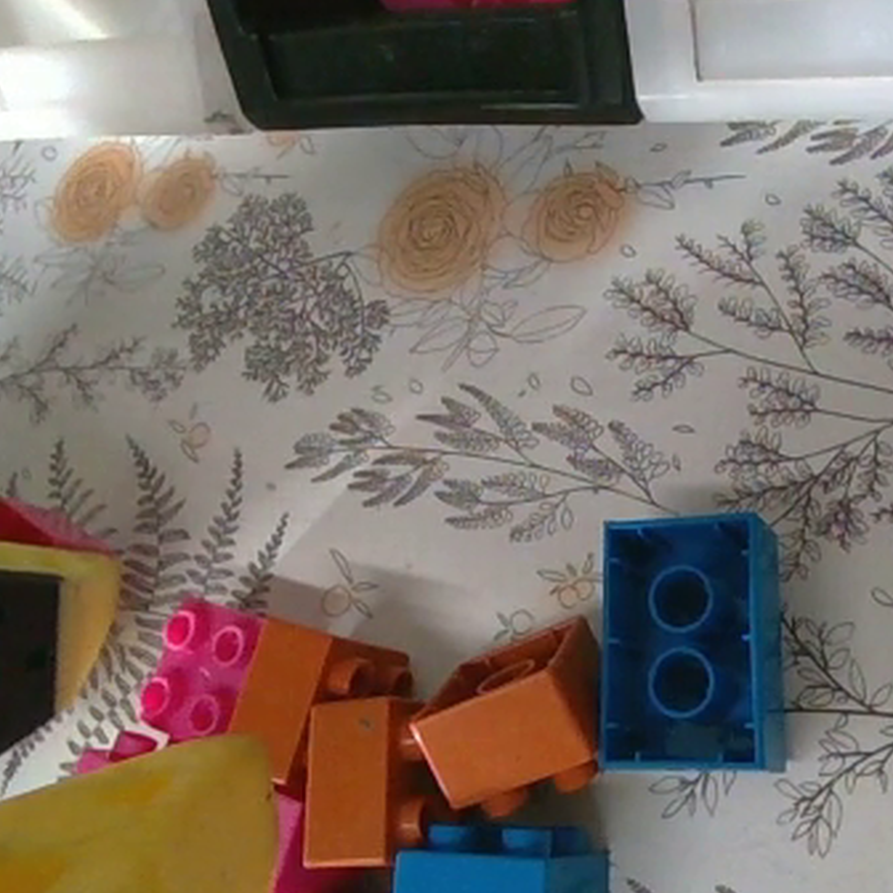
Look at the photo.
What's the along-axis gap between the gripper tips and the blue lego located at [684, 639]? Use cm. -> Approx. 9.4 cm
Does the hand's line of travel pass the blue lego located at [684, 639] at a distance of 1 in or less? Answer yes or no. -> No
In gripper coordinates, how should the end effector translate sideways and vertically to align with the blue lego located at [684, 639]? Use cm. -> Right: 1.9 cm, then down: 5.9 cm
